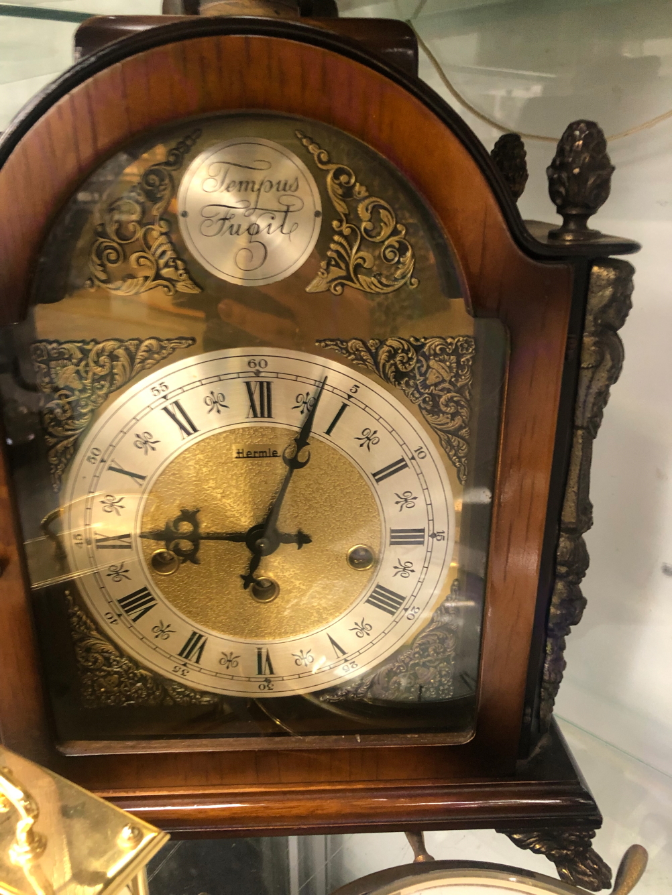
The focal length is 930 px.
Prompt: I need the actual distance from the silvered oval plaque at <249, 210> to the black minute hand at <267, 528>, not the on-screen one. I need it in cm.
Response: 11.5 cm

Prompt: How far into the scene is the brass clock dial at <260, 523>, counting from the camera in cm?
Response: 34.7 cm

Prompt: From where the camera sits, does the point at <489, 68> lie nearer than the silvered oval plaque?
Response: no

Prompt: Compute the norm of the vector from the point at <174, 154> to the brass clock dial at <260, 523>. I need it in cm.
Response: 13.3 cm

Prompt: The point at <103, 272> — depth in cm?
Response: 31.6 cm

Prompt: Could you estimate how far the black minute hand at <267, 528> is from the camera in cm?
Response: 34.7 cm

